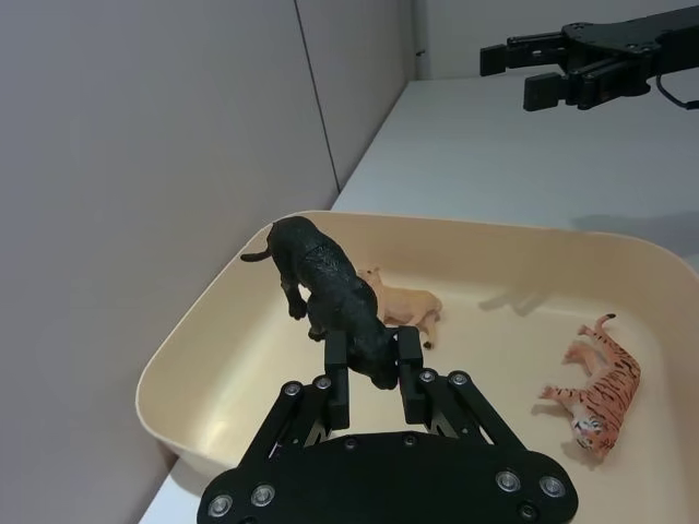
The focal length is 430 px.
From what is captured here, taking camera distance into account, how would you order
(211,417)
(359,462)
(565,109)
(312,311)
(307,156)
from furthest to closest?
(565,109)
(307,156)
(211,417)
(312,311)
(359,462)

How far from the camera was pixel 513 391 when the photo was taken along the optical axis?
32.7 centimetres

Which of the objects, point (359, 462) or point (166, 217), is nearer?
point (359, 462)

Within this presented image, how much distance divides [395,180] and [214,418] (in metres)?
0.400

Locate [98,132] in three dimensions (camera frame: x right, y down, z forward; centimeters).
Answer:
(-14.5, -7.1, 24.6)

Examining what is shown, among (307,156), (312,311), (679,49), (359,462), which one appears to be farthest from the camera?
(307,156)

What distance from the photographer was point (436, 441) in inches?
4.71

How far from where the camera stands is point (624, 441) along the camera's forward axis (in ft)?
0.930

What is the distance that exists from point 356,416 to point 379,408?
0.061 feet

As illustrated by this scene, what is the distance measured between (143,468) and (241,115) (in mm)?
289

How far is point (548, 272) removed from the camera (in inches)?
14.46

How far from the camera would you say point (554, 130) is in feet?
2.119

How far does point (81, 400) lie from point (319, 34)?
444 millimetres

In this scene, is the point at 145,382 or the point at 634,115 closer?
the point at 145,382

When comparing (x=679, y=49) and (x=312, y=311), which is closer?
(x=312, y=311)

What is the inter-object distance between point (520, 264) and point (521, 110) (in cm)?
44.4

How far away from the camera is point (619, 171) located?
536 mm

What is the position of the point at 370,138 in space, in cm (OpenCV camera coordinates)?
(3.2, -19.5, 71.7)

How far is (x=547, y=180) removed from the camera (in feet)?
1.805

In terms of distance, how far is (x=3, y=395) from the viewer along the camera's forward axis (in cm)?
21.0

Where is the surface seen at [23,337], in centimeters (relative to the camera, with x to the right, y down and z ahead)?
(-16.7, 4.2, 21.6)

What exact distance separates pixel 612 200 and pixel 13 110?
548 millimetres

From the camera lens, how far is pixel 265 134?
0.416 metres
